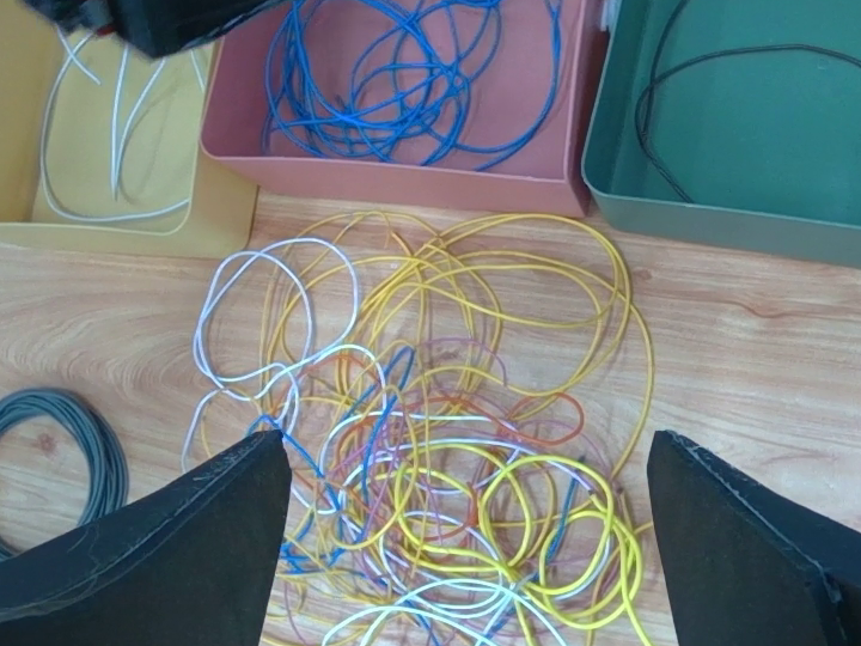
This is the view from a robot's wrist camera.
The green tray at pixel (779, 133) lies to the gripper's right.
The remaining forward travel before the fingers are even with the green tray at pixel (779, 133) is 23.8 centimetres.
